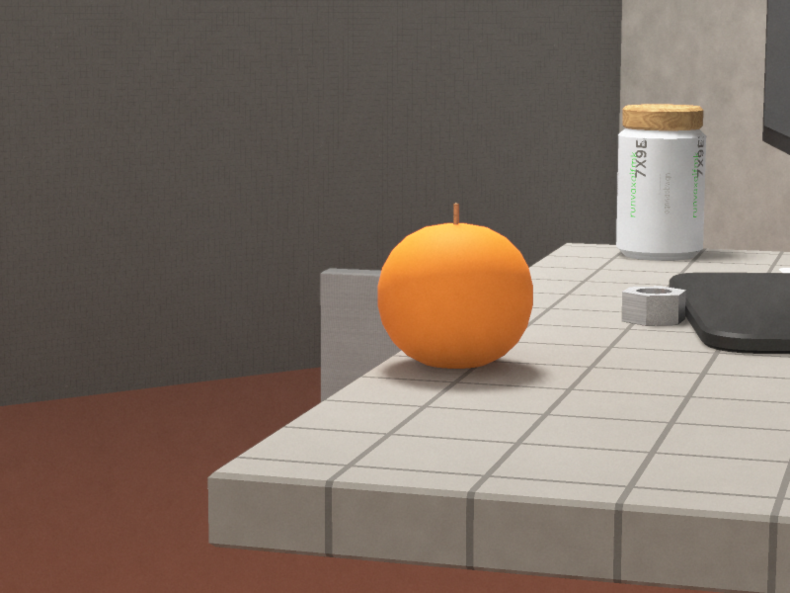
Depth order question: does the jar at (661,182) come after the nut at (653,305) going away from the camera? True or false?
true
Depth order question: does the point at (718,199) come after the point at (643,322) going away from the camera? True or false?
true
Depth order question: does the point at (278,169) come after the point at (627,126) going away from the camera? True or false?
true
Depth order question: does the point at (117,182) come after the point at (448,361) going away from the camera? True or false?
true
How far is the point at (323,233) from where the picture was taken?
15.5 feet
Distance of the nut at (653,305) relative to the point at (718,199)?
13.0 feet
